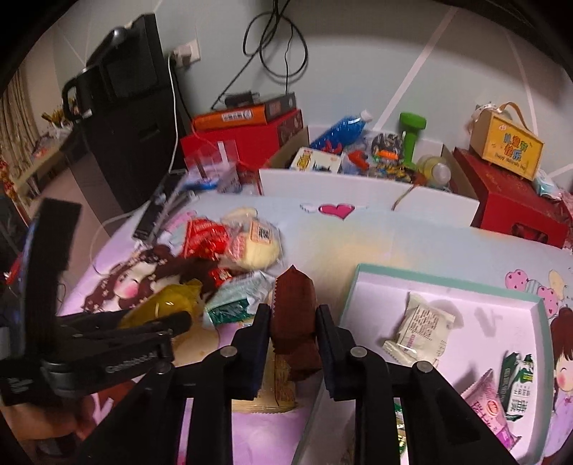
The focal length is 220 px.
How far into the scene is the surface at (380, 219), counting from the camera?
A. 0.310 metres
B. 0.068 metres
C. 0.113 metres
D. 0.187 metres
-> A
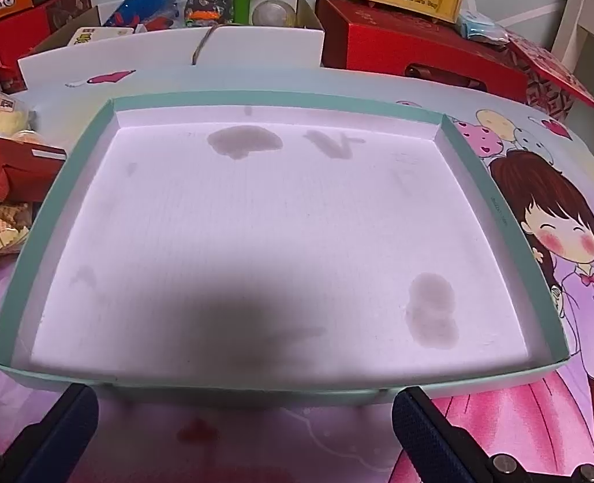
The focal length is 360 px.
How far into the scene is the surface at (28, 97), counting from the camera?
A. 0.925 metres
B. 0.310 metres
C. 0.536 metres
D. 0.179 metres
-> B
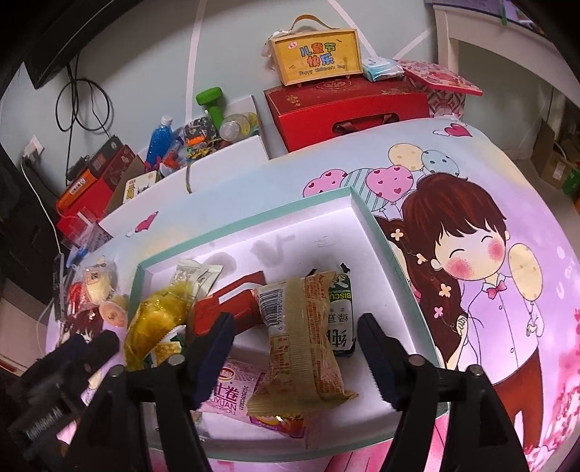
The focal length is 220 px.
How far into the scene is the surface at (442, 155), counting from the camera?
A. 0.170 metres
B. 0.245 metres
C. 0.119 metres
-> B
